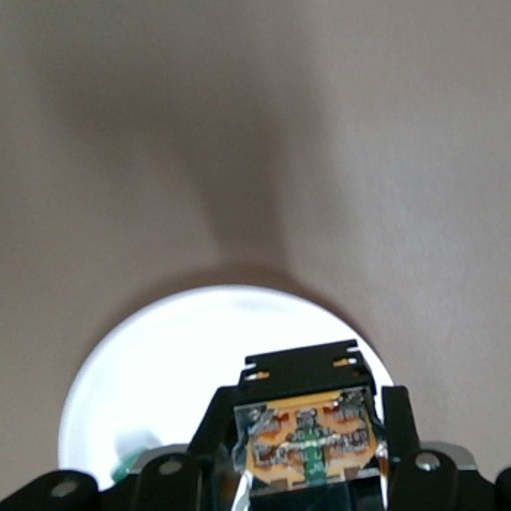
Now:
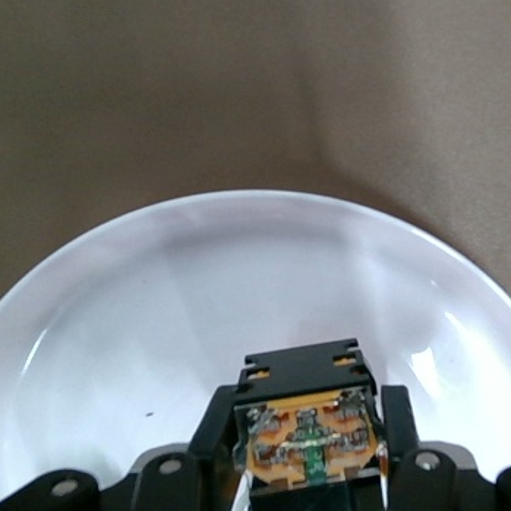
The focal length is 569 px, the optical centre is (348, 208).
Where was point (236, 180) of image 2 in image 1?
[223, 279]
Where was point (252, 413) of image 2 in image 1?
moved
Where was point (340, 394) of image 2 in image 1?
moved
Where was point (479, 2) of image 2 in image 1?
[350, 183]
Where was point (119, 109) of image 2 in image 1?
[161, 243]
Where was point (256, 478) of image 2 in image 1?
moved
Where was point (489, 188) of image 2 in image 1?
[359, 279]
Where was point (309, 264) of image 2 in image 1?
[262, 323]
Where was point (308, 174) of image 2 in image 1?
[261, 275]
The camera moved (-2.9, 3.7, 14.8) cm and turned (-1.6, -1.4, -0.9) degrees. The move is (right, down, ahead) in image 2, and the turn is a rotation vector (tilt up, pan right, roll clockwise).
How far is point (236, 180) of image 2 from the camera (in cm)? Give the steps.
Match in image 1: (223, 279)
Lens distortion: small
With the camera's turn undone = (223, 279) rotated by (1.6, 1.4, 0.9) degrees = (237, 261)
Parallax in y = 261 − 180 = 81 px
Pixels from centre = 261 − 208 = 53 px
Depth = (focal length × move down − pixels from centre × move ahead) ÷ parallax = (569 × 3.7 − 53 × 14.8) ÷ 81 = (2105.3 − 784.4) ÷ 81 = 1320.9 ÷ 81 = 16.3 cm
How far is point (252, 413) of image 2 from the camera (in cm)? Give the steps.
Match in image 1: it moved, so can't triangulate
Depth ≈ 13.2 cm
